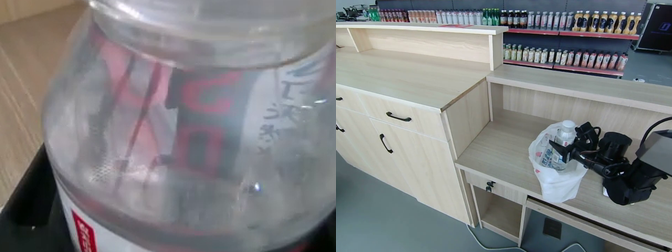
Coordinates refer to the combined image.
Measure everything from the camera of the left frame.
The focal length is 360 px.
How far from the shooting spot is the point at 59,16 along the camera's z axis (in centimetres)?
45.0

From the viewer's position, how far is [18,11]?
1.425 feet

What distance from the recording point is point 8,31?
42.1 centimetres

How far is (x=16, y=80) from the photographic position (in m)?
0.357

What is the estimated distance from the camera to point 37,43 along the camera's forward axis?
1.330ft

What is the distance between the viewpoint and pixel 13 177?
27.6 centimetres

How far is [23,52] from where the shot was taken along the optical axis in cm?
39.2
